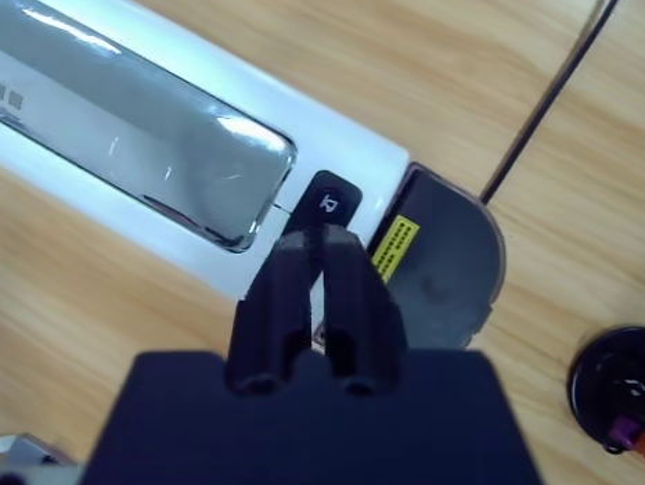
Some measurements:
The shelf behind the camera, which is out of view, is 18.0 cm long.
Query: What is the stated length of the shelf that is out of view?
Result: 18.0 cm
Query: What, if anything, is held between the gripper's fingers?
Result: Nothing that can be seen
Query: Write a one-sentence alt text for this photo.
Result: A dark gripper reaches over a white appliance with a shiny panel on a light wooden surface.
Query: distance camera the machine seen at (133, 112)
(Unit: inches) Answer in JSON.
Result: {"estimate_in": 6.2}
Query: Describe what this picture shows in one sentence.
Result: Seen from above, a black two-fingered gripper is over the end of a white machine, next to a dark rounded part with a yellow label, with a black cable and a round black container nearby on a wood-grain surface.
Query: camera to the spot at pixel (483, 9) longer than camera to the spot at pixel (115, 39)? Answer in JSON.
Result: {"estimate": true}
